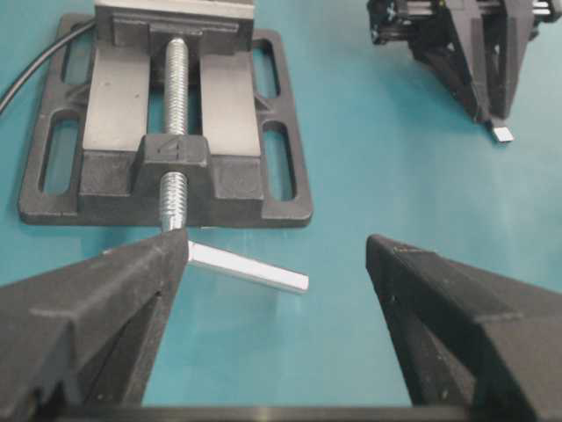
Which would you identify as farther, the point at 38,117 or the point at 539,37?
the point at 539,37

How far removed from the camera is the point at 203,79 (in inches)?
13.91

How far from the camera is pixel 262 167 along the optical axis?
0.341 meters

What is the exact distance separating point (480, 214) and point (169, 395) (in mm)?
223

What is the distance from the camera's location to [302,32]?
1.478ft

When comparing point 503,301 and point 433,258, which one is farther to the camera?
point 433,258

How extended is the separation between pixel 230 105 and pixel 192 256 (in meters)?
0.124

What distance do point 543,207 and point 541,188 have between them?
0.018 metres

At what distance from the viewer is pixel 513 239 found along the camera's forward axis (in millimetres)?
348

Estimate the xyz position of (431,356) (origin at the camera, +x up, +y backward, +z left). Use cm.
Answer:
(-3.5, -13.2, -3.8)

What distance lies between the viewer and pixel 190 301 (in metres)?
0.285

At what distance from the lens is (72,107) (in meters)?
0.344

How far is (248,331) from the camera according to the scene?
281mm

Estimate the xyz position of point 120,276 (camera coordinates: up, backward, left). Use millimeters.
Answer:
(-15, -121, 33)

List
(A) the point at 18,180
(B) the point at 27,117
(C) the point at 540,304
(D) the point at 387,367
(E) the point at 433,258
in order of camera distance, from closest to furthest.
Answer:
(C) the point at 540,304 < (E) the point at 433,258 < (D) the point at 387,367 < (A) the point at 18,180 < (B) the point at 27,117

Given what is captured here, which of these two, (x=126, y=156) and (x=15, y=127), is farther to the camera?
(x=15, y=127)

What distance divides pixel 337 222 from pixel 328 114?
0.096 meters

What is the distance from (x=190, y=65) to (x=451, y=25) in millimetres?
182

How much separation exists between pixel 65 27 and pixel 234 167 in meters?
0.180

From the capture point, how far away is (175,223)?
0.843 feet

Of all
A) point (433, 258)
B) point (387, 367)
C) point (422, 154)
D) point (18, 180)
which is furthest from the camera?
point (422, 154)

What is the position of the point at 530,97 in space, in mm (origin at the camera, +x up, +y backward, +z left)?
(90, -452, -211)

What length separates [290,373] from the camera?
0.273 m
